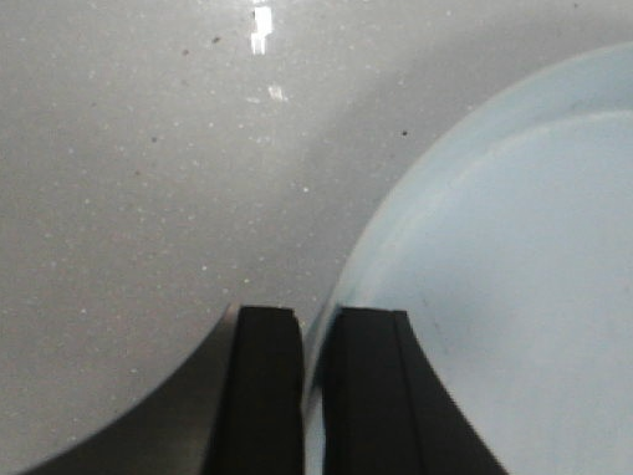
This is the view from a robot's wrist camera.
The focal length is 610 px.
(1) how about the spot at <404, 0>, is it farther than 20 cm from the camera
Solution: no
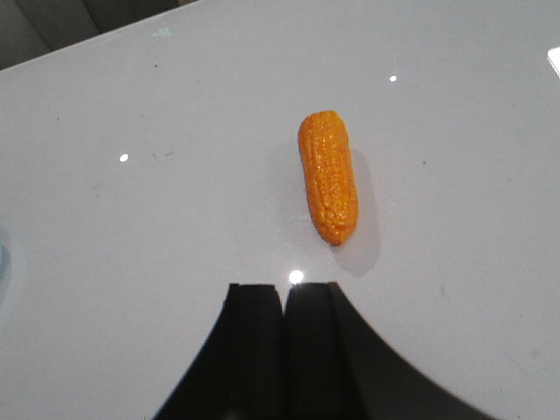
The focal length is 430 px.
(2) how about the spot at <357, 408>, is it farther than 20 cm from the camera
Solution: no
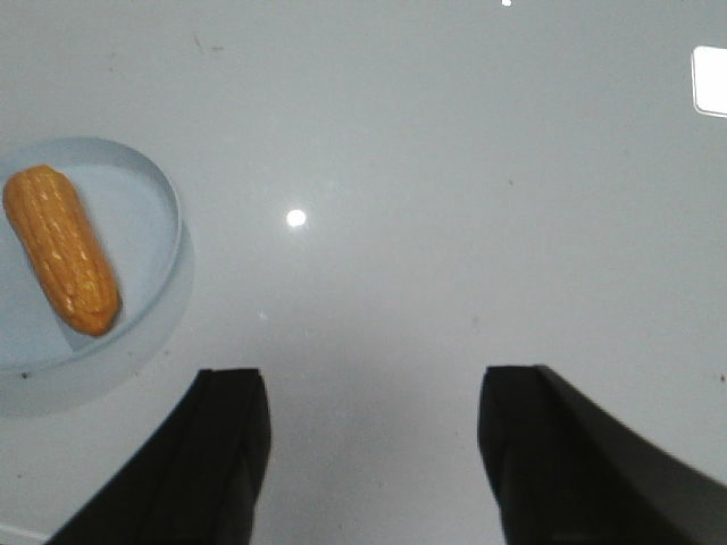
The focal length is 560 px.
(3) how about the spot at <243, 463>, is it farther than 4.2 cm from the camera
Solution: yes
